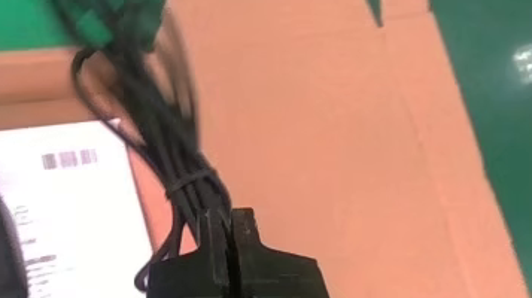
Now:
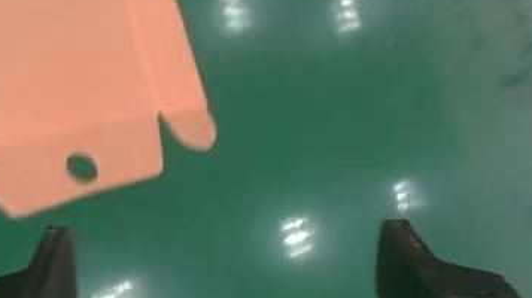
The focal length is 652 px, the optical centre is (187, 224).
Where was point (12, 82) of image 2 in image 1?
out of view
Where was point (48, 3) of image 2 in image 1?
[369, 243]
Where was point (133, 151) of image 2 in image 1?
out of view
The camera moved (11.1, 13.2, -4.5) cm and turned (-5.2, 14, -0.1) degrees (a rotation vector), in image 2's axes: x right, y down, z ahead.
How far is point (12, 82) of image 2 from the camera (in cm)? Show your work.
Match in image 1: out of view, so can't triangulate
Depth ≈ 43.7 cm
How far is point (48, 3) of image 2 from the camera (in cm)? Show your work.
Match in image 1: (369, 243)
Lens distortion: small
Corrected for the turn = (369, 243) rotated by (5.2, -14, 0.1) degrees = (205, 184)
Shift in y = 184 - 3 = 181 px
Pixels from centre = 184 - 224 = -40 px
Depth = (focal length · move down - pixels from centre · move ahead) / shift = (652 · 13.2 - (-40) · (-4.5)) / 181 = (8606.4 - 180) / 181 = 8426.4 / 181 = 46.6 cm
